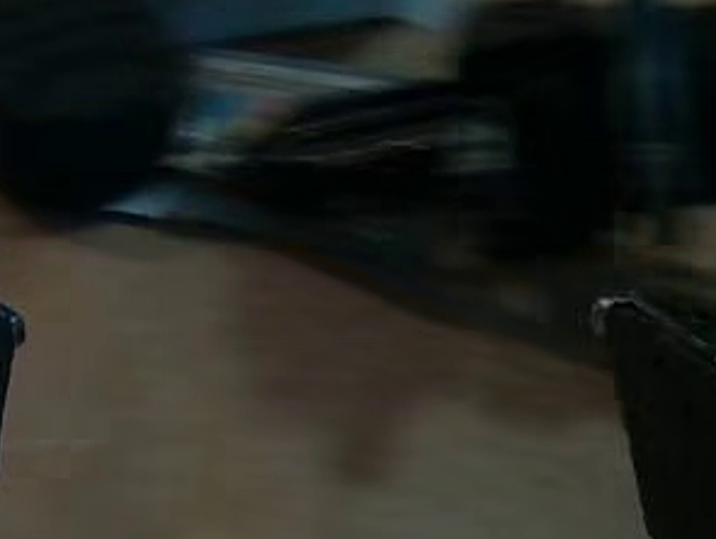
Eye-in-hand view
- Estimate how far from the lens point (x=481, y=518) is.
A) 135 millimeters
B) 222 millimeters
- B
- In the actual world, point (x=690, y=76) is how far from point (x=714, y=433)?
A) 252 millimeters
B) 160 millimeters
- B
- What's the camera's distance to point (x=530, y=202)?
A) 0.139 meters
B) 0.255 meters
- B
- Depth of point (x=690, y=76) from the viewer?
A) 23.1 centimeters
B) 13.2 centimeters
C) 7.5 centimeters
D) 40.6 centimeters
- A
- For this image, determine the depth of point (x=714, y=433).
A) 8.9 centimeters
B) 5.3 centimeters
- A
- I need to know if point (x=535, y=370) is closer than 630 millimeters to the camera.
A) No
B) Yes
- B
